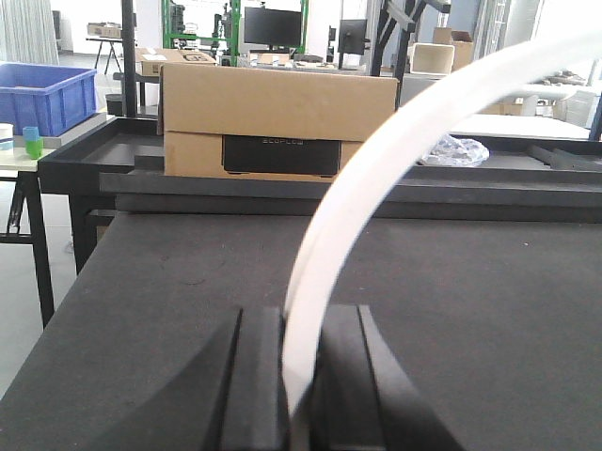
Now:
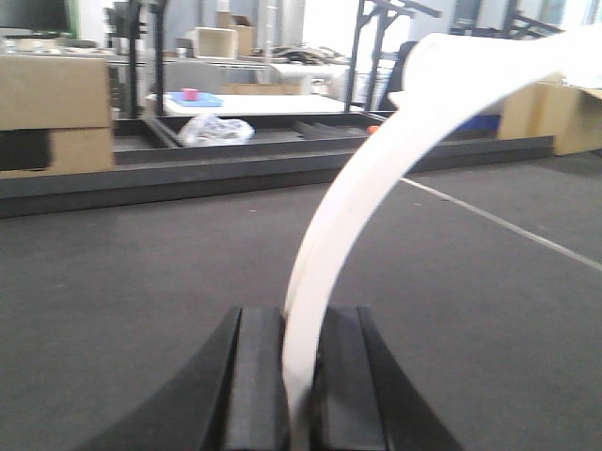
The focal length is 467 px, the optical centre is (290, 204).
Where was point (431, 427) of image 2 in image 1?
on the gripper
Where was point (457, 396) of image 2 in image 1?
out of view
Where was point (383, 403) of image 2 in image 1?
on the gripper
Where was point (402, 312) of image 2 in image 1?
out of view
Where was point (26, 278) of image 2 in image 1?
[290, 250]
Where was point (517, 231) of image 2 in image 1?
out of view
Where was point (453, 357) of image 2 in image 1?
out of view
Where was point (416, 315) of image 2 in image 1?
out of view
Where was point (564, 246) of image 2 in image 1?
out of view
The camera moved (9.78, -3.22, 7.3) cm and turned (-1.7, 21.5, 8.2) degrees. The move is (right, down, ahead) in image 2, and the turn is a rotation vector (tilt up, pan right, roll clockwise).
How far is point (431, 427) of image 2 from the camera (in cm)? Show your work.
In image 1: it moves with the camera, so can't triangulate
Depth ≈ 7.7 cm
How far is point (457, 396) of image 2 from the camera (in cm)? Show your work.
In image 1: out of view, so can't triangulate
Depth ≈ 53.0 cm
